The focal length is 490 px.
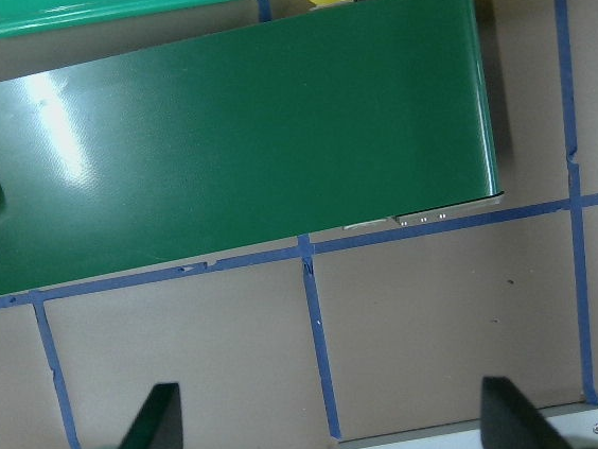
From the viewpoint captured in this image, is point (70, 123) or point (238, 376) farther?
point (238, 376)

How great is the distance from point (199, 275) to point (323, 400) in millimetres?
164

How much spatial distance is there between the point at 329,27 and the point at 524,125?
0.637ft

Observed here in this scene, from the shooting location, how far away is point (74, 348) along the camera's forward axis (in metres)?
0.449

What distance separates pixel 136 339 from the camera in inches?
17.62

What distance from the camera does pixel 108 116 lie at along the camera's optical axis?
1.120ft

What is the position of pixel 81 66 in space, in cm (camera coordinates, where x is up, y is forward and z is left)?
(10.9, 33.5, 15.0)

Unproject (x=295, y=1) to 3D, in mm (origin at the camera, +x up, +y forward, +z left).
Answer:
(180, 394, 3)

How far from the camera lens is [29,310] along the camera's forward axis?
440mm

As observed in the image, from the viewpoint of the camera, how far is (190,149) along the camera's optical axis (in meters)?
0.346

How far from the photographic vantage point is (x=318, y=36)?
332 mm

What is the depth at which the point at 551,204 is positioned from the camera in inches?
16.85

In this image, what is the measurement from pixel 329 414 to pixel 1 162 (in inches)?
13.67

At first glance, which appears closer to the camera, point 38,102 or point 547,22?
point 38,102

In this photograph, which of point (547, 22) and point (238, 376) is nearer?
point (547, 22)

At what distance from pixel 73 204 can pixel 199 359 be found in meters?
0.185

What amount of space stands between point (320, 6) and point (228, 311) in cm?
26.4

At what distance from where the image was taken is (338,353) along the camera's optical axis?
45.3 centimetres

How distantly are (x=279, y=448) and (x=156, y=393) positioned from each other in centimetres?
37.3

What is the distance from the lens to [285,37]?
1.091 feet

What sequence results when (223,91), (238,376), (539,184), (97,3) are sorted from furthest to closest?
(238,376)
(539,184)
(97,3)
(223,91)

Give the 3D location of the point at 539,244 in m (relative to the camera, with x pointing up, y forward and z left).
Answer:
(-0.018, 0.435, -0.210)

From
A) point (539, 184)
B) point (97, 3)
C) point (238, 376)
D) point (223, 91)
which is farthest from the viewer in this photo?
point (238, 376)
